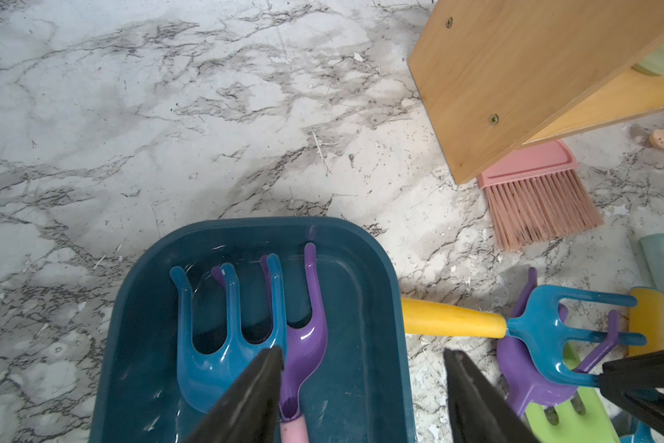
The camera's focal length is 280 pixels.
1. To point the jaws dead-on at the blue fork seen at 213,373, how much should they move horizontally and vertically in the gripper's frame? Tell me briefly.
You'd go 9.4 cm left and 8.4 cm down.
2. Is the purple fork seen at 307,329 beyond where the jaws end up after a 4 cm advance along their pointing direction?
Yes.
3. you're the gripper. is the storage box seen at 363,304 less than 30 cm from your fingertips?
Yes.
4. How far forward, along the gripper's axis, is the blue fork seen at 213,373 from the tips of the jaws? Tell me briefly.
Still 5.3 cm.
5. What's the sideways correction so the jaws line up with the purple fork seen at 307,329? Tell me briefly.
Something like 4.0 cm left.
